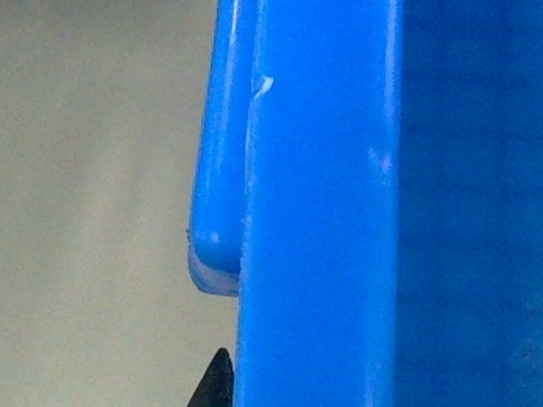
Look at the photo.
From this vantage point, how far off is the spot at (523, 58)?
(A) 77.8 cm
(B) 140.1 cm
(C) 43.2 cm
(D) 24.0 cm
D
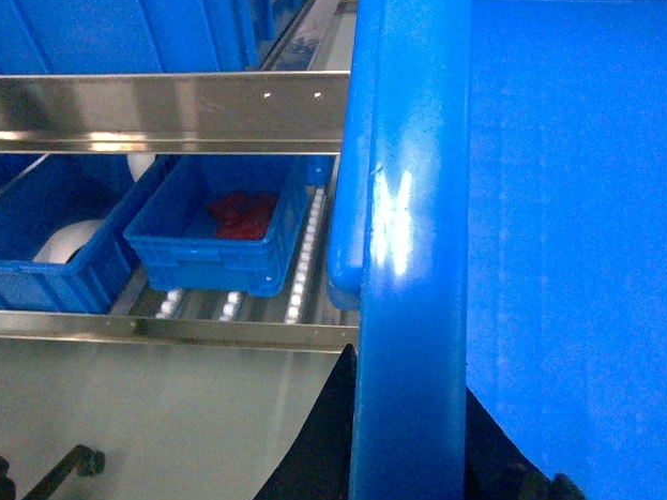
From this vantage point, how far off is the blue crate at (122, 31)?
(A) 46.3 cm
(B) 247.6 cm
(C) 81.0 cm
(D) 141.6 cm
A
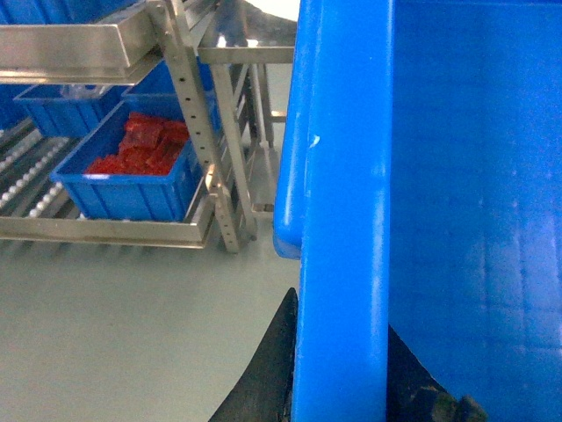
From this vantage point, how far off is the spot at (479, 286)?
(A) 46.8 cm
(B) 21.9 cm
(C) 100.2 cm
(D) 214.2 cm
B
